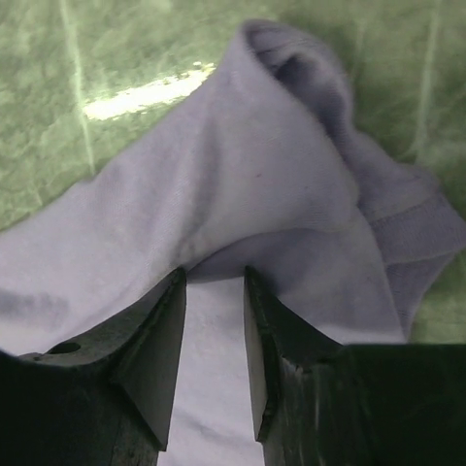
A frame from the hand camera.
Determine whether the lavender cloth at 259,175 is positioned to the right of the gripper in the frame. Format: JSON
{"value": true}

